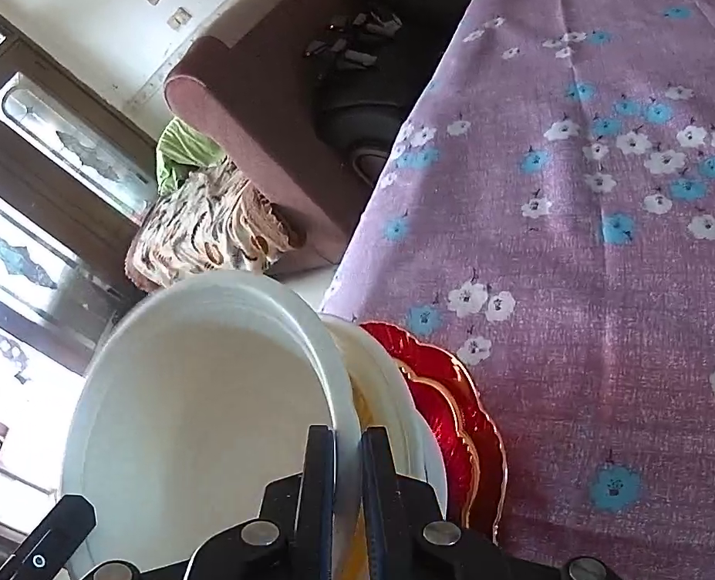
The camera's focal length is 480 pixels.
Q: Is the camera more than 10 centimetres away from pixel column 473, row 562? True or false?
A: False.
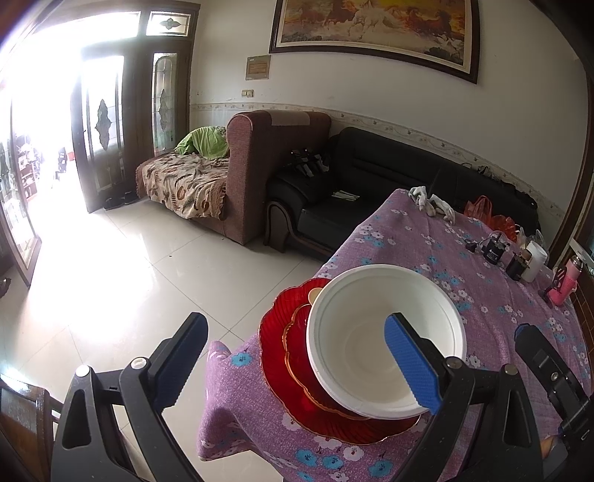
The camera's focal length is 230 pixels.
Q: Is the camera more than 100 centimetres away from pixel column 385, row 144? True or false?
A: True.
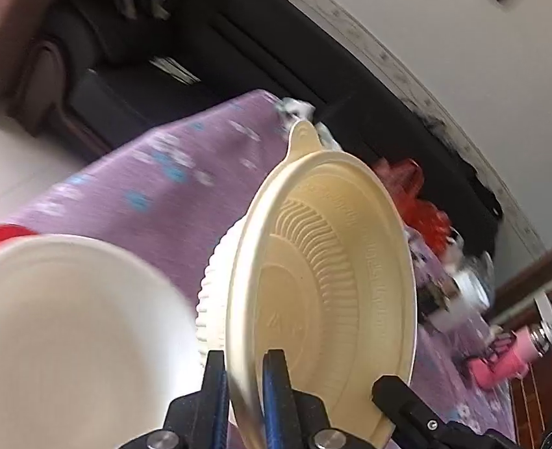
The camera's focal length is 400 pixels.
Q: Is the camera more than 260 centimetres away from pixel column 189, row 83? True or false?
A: False.
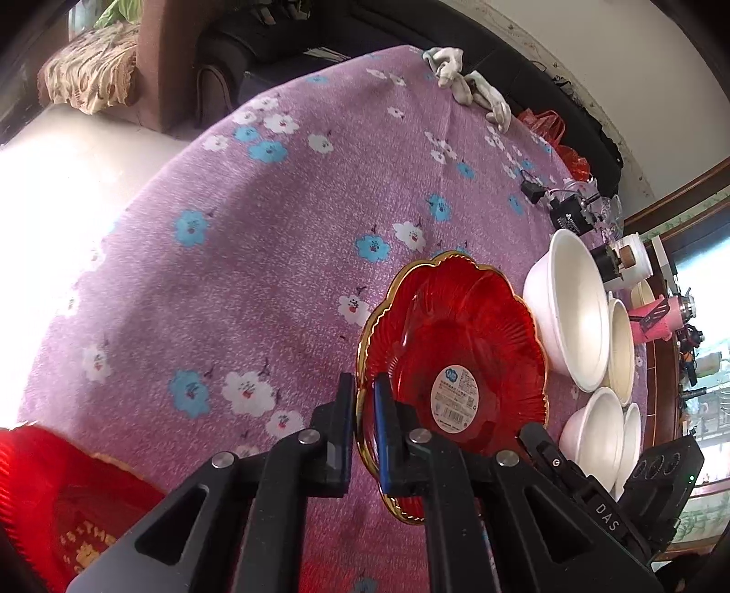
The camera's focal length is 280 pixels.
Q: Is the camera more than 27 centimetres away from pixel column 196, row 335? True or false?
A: False.
